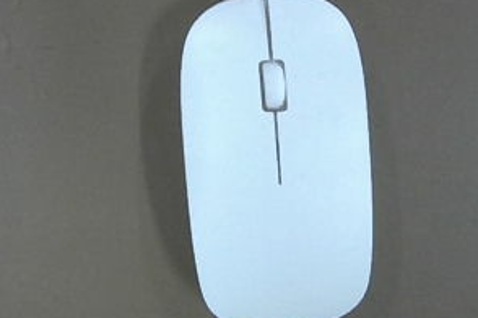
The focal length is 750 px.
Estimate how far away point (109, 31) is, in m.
0.244
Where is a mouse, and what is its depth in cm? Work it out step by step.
Location: (270, 75)
Edges: (185, 166), (369, 155)
Span in the image = sqrt((369 - 185)^2 + (166 - 155)^2) = 184 px
Real span ≈ 5.7 cm
Distance = focal length * real span / span in the image = 750 * 5.7 / 184 = 23.2 cm
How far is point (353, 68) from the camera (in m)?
0.232
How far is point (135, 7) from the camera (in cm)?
24.2
